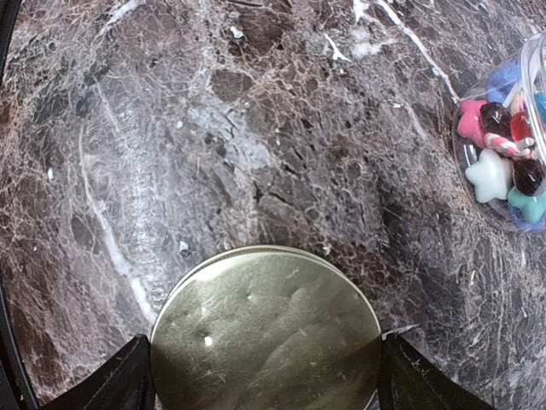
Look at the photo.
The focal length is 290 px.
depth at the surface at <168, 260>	10.3 cm
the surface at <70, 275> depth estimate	10.1 cm
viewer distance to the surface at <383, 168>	11.1 cm
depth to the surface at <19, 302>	9.7 cm
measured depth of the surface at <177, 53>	11.4 cm
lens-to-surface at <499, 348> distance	10.3 cm
